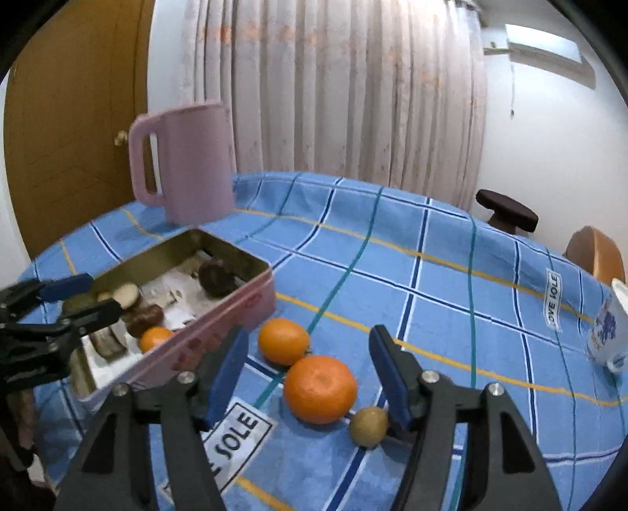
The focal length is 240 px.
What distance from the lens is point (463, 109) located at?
1.345 m

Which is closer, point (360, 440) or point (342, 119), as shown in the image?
point (360, 440)

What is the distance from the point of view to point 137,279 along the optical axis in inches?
9.32

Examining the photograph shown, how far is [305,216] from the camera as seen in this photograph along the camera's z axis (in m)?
0.385

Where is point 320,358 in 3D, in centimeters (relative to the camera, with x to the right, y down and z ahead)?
(0.9, 5.8, 14.9)

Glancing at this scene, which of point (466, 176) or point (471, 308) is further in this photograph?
point (466, 176)

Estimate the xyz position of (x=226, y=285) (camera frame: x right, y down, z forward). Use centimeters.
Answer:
(-8.1, 1.6, 23.4)

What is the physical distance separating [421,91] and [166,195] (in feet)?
5.406

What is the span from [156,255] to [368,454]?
11.39 inches

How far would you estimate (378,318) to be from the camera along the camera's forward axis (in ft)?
0.714

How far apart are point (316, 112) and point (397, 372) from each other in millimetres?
1259

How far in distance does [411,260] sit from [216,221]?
0.324 metres

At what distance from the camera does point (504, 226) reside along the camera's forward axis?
4.613 feet

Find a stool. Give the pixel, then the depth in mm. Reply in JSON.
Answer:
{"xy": [506, 214], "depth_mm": 1355}

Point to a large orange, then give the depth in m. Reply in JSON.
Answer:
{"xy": [320, 389], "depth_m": 0.130}

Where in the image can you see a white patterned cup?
[610,330]

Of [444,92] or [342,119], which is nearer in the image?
[342,119]

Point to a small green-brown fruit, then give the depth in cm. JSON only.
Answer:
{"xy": [369, 427], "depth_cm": 11.9}

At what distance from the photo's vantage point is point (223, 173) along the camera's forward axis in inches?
15.16

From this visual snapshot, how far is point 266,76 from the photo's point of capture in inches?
31.31

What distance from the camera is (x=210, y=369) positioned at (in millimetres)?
78

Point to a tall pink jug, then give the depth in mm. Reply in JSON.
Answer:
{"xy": [183, 161], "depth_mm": 330}

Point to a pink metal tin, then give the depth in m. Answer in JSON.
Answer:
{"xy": [220, 315], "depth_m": 0.169}
